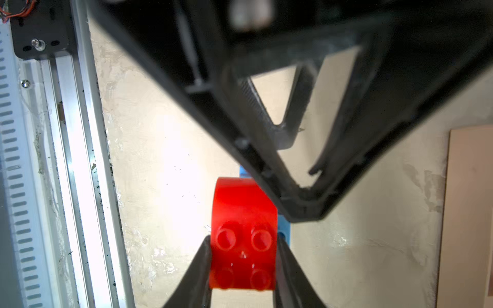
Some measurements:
how far from the red brick @ column 240, row 208 are the gripper tips right now
(in mm)
Answer: My estimate: 31 millimetres.
